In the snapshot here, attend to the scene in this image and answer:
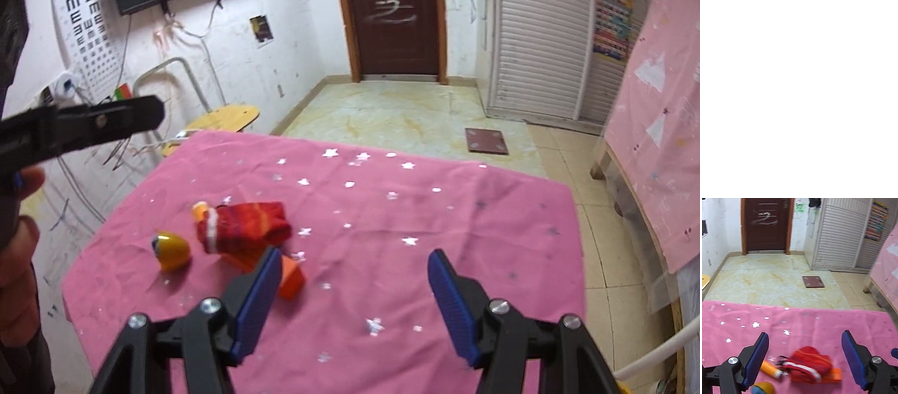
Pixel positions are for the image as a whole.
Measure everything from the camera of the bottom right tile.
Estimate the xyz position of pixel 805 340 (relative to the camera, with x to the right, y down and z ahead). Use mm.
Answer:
(10, 95, 276)

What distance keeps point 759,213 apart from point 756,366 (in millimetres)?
2435

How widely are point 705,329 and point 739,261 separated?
2.13 metres

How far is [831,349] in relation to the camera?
0.26 m

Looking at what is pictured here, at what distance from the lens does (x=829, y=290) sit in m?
1.69

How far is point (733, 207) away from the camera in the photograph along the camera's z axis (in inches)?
65.75

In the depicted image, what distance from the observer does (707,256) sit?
1.39m

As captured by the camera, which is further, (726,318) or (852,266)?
(852,266)

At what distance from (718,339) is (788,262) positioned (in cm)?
204.4

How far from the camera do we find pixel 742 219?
6.052ft

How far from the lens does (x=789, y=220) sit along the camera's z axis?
2.02 metres

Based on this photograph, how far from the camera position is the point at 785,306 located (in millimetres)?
1408

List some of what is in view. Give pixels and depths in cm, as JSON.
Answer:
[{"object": "dark door", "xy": [766, 207], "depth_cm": 186.1}, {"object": "orange block", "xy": [835, 377], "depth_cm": 19.4}, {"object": "brown scale", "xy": [813, 282], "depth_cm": 180.2}, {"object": "red striped sock", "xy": [810, 363], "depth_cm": 19.7}, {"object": "orange tube", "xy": [769, 368], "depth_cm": 20.8}]

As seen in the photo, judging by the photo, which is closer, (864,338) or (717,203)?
(864,338)

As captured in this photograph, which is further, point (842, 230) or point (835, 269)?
point (835, 269)

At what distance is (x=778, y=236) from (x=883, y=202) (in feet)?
6.29

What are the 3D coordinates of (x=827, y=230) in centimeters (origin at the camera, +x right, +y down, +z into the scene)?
(37.7, -90.8, 166.4)

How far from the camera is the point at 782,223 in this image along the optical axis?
209.7cm
